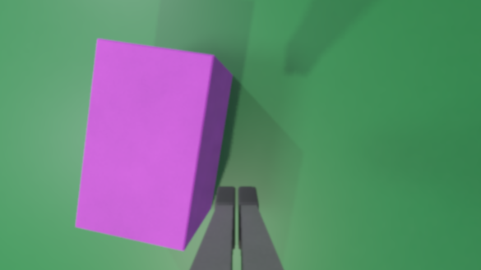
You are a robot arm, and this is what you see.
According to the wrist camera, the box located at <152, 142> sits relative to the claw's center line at 16mm up.
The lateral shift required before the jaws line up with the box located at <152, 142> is 44mm to the left.
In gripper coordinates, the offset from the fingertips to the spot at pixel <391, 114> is 110mm to the right, 24mm up and 103mm forward.
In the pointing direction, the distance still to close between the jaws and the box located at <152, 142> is 45mm.
